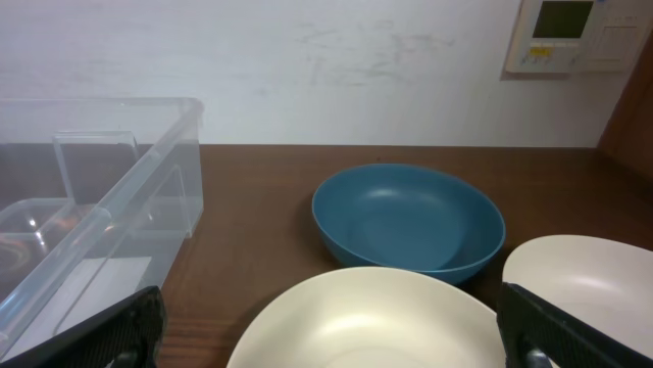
- Answer right or left: which side of the blue bowl at column 404, row 218 is the gripper on in the image?
- left
- is the container at column 103, row 204 left of your jaws? Write 1 for yes and 0 for no.
- 1
- The container at column 103, row 204 is the goal; which way does the blue bowl at column 404, row 218 move relative to the camera: farther or closer?
- closer
